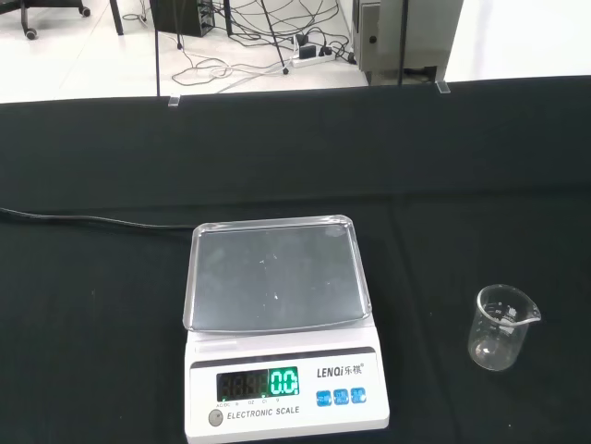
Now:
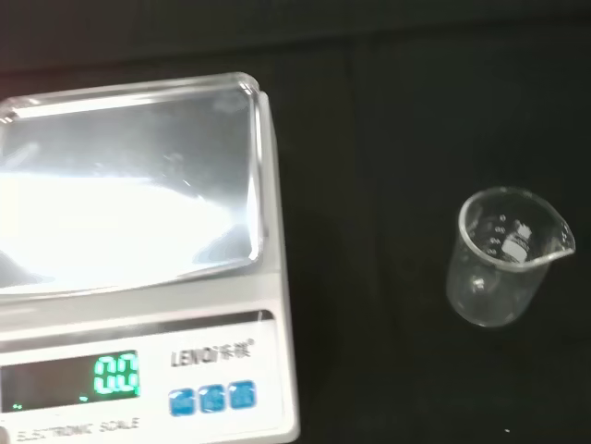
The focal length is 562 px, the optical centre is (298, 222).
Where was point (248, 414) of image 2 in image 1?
[362, 407]
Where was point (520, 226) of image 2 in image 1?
[510, 308]
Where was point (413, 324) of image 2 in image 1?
[449, 368]
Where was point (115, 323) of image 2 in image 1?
[284, 351]
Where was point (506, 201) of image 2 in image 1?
[502, 292]
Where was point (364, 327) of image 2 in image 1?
[419, 369]
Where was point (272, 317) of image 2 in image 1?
[374, 351]
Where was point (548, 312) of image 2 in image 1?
[529, 364]
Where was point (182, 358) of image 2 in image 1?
[323, 372]
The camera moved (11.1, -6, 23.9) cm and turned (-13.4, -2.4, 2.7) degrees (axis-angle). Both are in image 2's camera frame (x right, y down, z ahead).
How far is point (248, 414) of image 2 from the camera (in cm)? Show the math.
In image 1: (362, 407)
Lens distortion: small
With the camera's turn undone = (362, 407) rotated by (13.4, 2.4, -2.7) degrees = (388, 266)
Parallax in y = 266 − 414 = -148 px
Pixels from centre = 266 − 222 = 44 px
Depth = (focal length × move down − pixels from centre × move ahead) / parallax = (562 × (-6) − 44 × 23.9) / (-148) = (-3372 − 1051.6) / (-148) = -4423.6 / (-148) = 29.9 cm
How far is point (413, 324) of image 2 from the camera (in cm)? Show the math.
In image 1: (449, 368)
Lens distortion: small
With the camera's turn undone = (449, 368) rotated by (13.4, 2.4, -2.7) degrees = (473, 227)
Parallax in y = 227 − 324 = -97 px
Pixels from centre = 227 − 222 = 5 px
Depth = (focal length × move down − pixels from centre × move ahead) / parallax = (562 × (-6) − 5 × 23.9) / (-97) = (-3372 − 119.5) / (-97) = -3491.5 / (-97) = 36.0 cm
